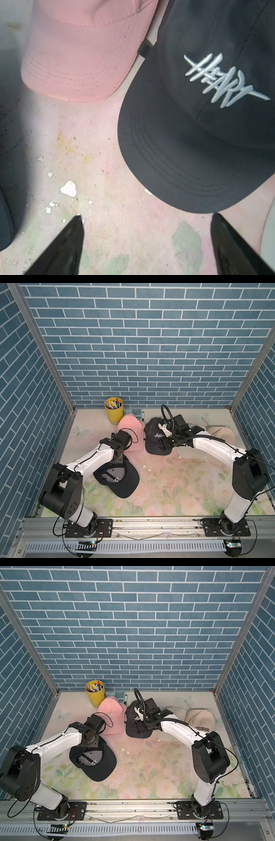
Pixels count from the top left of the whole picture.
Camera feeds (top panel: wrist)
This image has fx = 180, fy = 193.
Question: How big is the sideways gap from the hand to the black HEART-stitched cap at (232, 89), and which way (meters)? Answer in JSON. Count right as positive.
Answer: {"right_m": 0.075}

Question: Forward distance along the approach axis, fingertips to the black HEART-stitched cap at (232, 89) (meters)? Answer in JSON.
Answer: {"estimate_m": 0.087}

